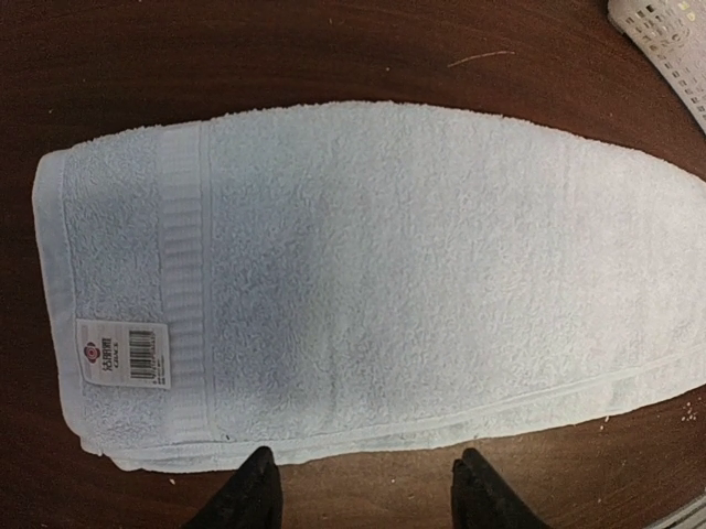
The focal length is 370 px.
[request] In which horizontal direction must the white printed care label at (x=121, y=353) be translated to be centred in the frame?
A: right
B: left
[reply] A: right
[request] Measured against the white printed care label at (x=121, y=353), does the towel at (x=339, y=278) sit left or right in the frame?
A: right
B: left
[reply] A: right
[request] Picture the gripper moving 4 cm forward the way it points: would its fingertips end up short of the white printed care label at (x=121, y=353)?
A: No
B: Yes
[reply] B: Yes
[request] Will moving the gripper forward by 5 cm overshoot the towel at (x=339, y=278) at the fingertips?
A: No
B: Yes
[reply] A: No
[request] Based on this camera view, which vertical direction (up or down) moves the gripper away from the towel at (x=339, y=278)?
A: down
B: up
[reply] A: down
